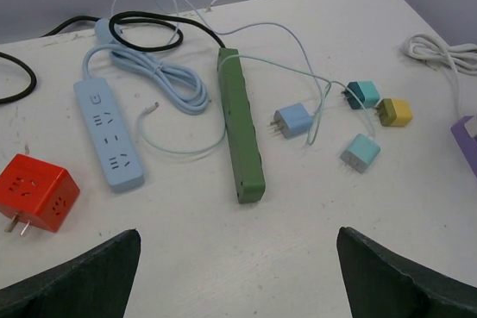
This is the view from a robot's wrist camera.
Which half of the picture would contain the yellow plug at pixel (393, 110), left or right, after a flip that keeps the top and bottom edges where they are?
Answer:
Left.
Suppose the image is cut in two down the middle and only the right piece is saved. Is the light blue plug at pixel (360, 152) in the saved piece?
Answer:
Yes.
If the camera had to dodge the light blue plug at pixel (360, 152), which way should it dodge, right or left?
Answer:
Left.
